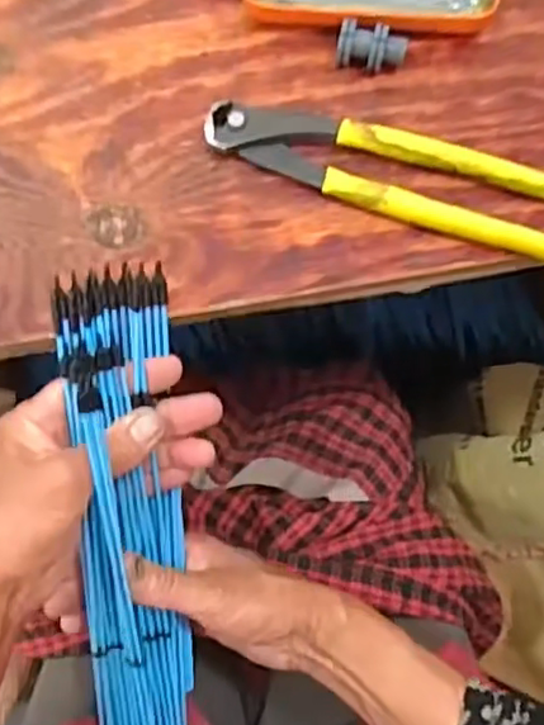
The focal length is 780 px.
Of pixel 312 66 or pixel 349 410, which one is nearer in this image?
pixel 312 66

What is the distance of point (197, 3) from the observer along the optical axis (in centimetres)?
48.5

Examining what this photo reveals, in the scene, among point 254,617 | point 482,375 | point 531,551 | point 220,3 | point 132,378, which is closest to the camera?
point 132,378

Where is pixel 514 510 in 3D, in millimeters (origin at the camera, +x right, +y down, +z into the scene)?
(242, 149, 788)

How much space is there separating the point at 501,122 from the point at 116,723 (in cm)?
42.8

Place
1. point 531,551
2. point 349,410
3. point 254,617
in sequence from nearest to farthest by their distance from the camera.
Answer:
point 254,617 → point 349,410 → point 531,551

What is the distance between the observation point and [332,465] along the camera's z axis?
604 millimetres

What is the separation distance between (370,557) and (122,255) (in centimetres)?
28.4

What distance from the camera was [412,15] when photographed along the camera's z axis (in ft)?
1.57

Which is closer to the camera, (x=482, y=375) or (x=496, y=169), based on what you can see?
(x=496, y=169)

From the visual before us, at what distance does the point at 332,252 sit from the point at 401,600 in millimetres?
259

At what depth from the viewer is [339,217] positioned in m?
0.43

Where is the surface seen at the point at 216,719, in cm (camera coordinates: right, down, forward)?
(-4.2, 27.1, 57.3)

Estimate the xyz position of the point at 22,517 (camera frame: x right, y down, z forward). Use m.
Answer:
(-0.114, 0.071, 0.343)

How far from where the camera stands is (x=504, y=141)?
455 mm

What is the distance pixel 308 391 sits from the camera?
2.124ft

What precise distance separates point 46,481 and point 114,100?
234mm

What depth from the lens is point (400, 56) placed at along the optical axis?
0.45m

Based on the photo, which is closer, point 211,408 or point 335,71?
point 211,408

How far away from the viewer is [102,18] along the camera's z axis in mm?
479

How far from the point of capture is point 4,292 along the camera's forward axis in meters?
0.41

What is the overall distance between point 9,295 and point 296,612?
0.24 metres

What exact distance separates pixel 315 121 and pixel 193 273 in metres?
0.11
